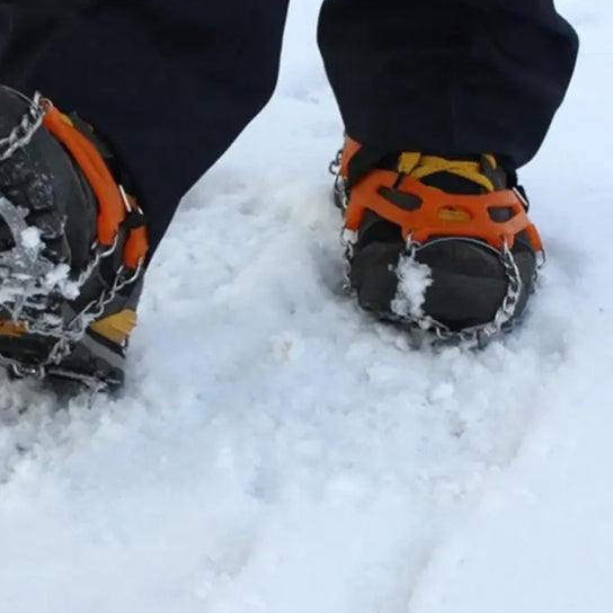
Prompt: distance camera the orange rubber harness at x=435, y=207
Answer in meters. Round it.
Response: 0.99 m

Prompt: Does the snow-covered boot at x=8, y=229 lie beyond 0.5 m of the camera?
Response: yes

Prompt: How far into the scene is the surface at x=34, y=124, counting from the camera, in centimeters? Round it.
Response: 80 cm

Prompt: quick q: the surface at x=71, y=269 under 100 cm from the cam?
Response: yes

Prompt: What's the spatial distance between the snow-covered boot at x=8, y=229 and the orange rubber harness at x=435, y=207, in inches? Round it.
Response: 12 in

